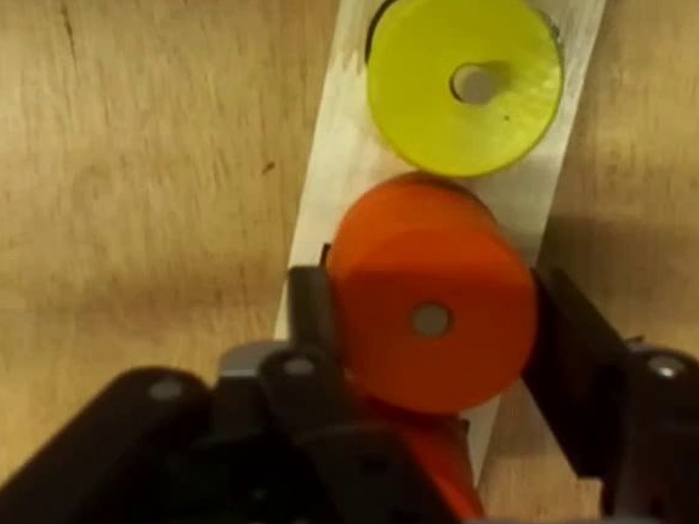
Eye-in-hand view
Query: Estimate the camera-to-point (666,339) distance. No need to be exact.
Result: ~217 mm.
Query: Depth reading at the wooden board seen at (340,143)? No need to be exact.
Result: ~199 mm.
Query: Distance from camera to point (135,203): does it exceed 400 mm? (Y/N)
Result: N.
